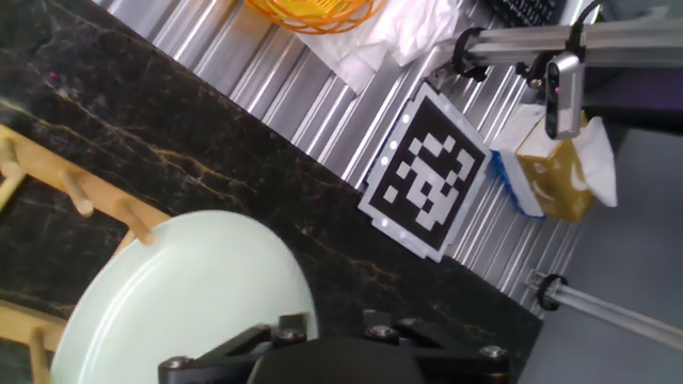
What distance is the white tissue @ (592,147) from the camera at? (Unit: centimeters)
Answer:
Somewhere near 62.5 cm.
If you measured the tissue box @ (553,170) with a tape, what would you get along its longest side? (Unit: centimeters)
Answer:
Somewhere around 14.8 cm.
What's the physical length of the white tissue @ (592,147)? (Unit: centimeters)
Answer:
That's around 11.3 cm.
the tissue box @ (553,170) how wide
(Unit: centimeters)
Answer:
6.9 cm
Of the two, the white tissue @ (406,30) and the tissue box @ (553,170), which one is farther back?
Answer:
I think the tissue box.
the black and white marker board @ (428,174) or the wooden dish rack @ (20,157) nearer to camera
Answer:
It looks like the wooden dish rack is nearer.
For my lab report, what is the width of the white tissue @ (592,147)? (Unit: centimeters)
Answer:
My estimate is 4.0 cm.
